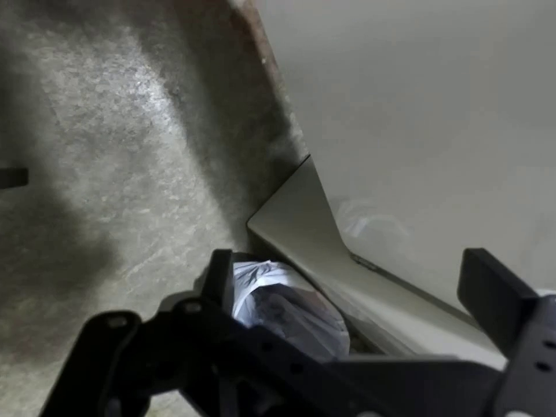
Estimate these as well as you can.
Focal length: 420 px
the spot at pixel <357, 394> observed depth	7.5 centimeters
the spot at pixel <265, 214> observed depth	102.7 centimeters
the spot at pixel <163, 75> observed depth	92.6 centimeters
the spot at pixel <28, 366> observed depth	88.8 centimeters
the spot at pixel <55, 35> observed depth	84.1 centimeters
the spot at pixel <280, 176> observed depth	107.2 centimeters
